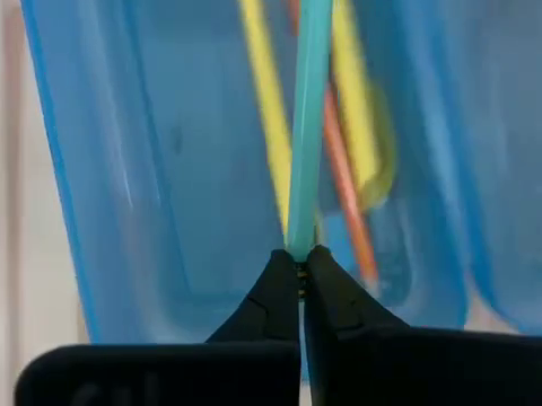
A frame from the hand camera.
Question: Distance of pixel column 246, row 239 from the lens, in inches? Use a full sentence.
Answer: Measured from the camera, pixel column 246, row 239 is 6.5 in away.

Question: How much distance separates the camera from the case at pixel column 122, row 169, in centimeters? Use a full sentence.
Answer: The camera sees the case at pixel column 122, row 169 at a depth of 17.3 cm.

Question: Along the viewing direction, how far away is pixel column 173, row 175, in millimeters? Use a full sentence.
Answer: Relative to the camera, pixel column 173, row 175 sits at a depth of 169 mm.

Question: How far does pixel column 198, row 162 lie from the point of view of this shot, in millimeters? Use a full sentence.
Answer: In this image, the depth of pixel column 198, row 162 is roughly 168 mm.

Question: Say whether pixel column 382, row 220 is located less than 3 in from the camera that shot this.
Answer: No.

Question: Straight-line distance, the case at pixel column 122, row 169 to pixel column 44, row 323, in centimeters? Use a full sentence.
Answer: Measured point to point, the case at pixel column 122, row 169 and pixel column 44, row 323 are 9.0 cm apart.

